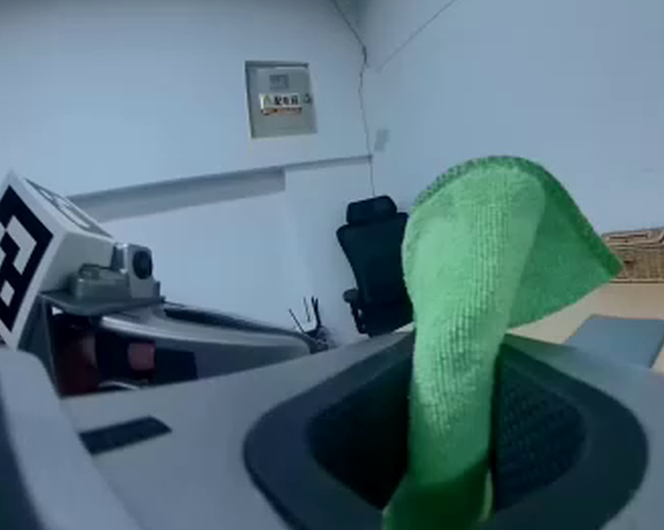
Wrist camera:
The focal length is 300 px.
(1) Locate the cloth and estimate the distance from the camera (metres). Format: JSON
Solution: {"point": [470, 340], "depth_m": 0.084}
